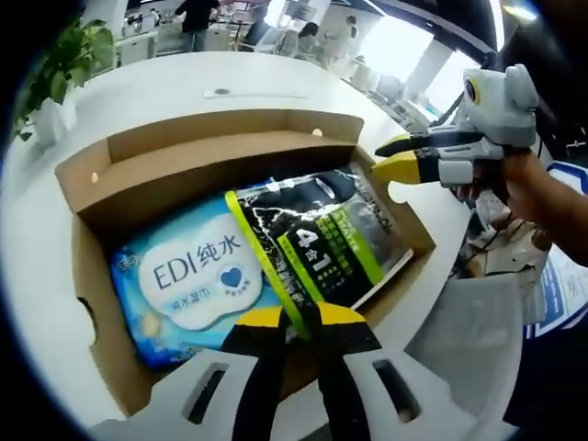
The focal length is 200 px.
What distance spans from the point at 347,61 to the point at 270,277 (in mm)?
4506

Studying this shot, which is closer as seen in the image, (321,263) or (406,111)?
(321,263)

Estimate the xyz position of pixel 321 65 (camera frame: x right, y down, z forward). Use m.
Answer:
(0.350, -2.764, 2.689)

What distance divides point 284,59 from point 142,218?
1.058 m

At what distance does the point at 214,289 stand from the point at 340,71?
4447 millimetres

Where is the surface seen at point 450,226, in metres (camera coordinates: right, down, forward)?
(0.387, 0.020, 0.395)

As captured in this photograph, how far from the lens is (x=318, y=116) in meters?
0.262

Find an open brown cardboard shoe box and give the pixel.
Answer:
(138, 175)

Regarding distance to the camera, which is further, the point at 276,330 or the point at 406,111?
the point at 406,111

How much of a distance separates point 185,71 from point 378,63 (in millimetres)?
4863

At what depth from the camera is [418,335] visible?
0.712ft

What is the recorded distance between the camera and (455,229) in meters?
0.400

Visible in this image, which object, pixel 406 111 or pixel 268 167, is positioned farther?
pixel 406 111

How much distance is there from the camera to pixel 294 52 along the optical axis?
2.110m

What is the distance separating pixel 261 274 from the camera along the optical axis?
0.138 metres

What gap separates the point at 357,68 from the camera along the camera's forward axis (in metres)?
3.446

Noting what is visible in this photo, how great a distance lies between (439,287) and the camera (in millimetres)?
267

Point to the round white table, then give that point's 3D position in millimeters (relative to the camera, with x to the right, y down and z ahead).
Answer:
[184, 87], at (-293, -327, 334)

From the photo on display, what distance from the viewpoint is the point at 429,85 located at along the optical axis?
2940 millimetres
